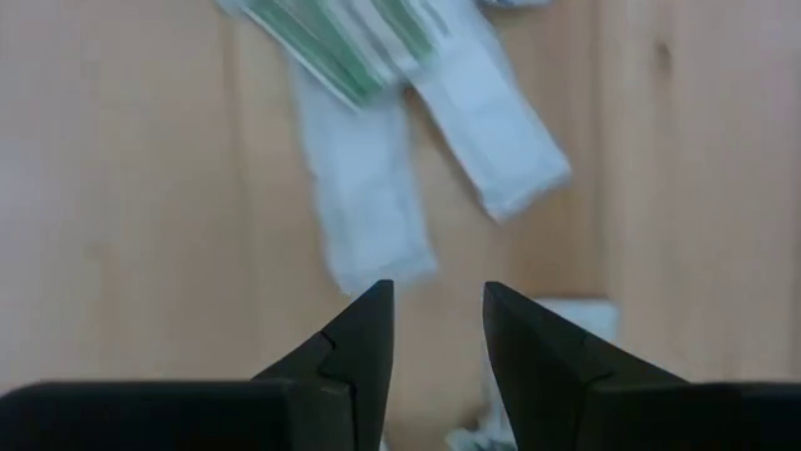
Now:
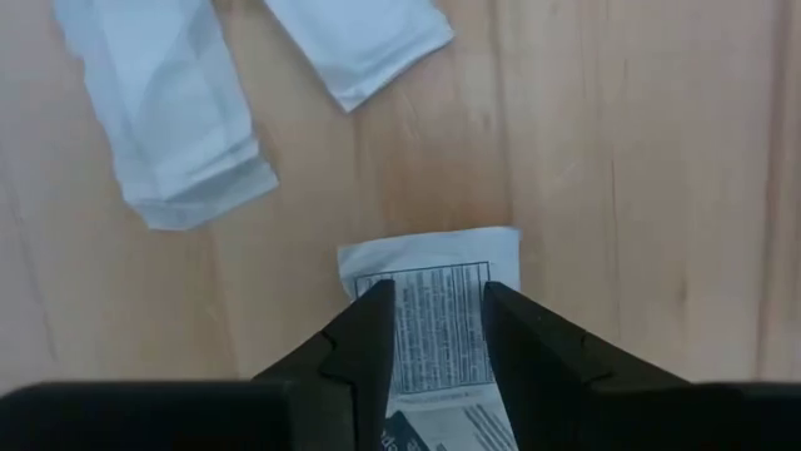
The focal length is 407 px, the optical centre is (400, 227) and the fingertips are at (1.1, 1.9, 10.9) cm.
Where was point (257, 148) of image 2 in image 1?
[425, 242]
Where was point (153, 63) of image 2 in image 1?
[363, 177]
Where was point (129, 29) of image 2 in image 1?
[350, 155]
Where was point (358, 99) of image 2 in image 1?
[504, 212]
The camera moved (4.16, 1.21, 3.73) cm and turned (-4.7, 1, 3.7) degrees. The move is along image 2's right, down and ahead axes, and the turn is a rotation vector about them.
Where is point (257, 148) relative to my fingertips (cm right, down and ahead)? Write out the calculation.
Match in image 1: (425, 242)
Lens distortion: small
Without the rotation = (425, 242) rotated by (4.7, -1, -3.7) degrees = (418, 207)
Shift in x = 418 - 257 = 161 px
Pixels from centre = 418 - 400 = 18 px
Depth = (focal length * move right - pixels from centre * move ahead) / shift = (407 * 4.16 - 18 * 3.73) / 161 = (1693.12 - 67.14) / 161 = 1625.98 / 161 = 10.1 cm
Right of the camera = (x - centre x) * depth / focal length = (257 - 400) * 10.1 / 407 = -3.5 cm
Down from the camera = (y - centre y) * depth / focal length = (148 - 227) * 10.1 / 407 = -2.0 cm
From the fingertips = (right, down, depth) - fingertips = (-3.5, -2.0, 10.1) - (1.1, 1.9, 10.9) = (-4.6, -3.9, -0.8) cm
Between the fingers? no
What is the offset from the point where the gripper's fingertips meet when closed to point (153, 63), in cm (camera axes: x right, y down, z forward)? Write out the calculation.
Match in image 1: (363, 177)
Lens distortion: small
Without the rotation = (363, 177) rotated by (4.7, -1, -3.7) degrees = (351, 145)
Shift in x = 351 - 153 = 198 px
Pixels from centre = 351 - 400 = -49 px
Depth = (focal length * move right - pixels from centre * move ahead) / shift = (407 * 4.16 - (-49) * 3.73) / 198 = (1693.12 - (-182.77)) / 198 = 1875.89 / 198 = 9.5 cm
Right of the camera = (x - centre x) * depth / focal length = (153 - 400) * 9.5 / 407 = -5.8 cm
Down from the camera = (y - centre y) * depth / focal length = (63 - 227) * 9.5 / 407 = -3.8 cm
From the fingertips = (right, down, depth) - fingertips = (-5.8, -3.8, 9.5) - (1.1, 1.9, 10.9) = (-6.9, -5.7, -1.4) cm
Between the fingers? no
